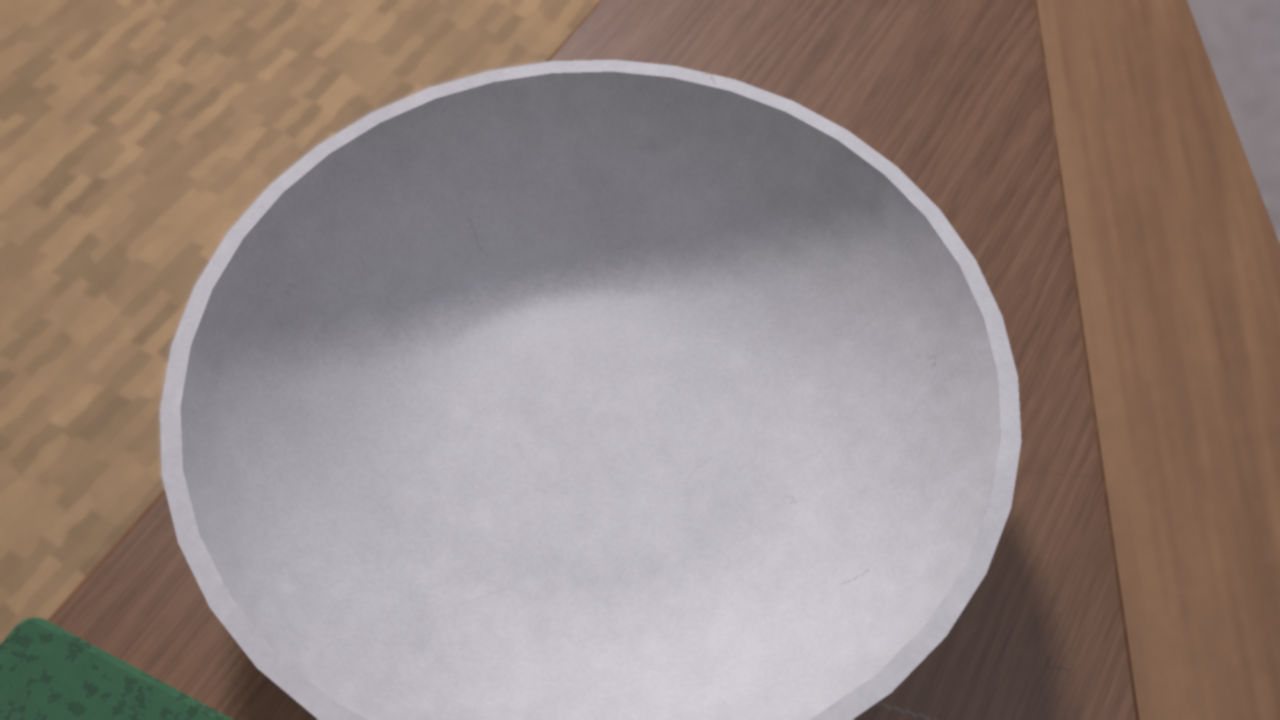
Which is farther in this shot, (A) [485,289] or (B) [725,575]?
(A) [485,289]

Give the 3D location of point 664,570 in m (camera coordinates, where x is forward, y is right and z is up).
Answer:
(0.201, 0.004, -0.035)

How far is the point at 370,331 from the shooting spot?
21.9cm

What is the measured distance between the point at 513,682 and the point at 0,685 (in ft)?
0.228

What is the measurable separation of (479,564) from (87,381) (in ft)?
3.365

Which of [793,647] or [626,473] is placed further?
[626,473]

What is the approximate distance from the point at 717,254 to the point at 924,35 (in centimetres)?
8.6

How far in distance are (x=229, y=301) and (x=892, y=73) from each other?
150 millimetres

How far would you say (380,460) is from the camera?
21.0 cm

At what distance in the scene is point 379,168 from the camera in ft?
0.718

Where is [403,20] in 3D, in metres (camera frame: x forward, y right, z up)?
(1.369, -0.264, 0.379)

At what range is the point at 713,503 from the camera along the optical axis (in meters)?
0.208

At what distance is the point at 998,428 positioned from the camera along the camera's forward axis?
185 millimetres

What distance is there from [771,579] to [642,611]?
0.022 m

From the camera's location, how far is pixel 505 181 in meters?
0.230

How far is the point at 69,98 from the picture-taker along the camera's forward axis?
1296mm

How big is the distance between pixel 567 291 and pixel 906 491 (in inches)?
2.92

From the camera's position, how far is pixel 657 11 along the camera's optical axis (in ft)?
0.912

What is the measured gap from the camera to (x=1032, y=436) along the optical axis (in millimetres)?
221

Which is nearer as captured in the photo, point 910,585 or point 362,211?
point 910,585

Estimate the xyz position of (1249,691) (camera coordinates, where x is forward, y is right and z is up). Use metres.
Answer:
(0.194, 0.097, -0.053)
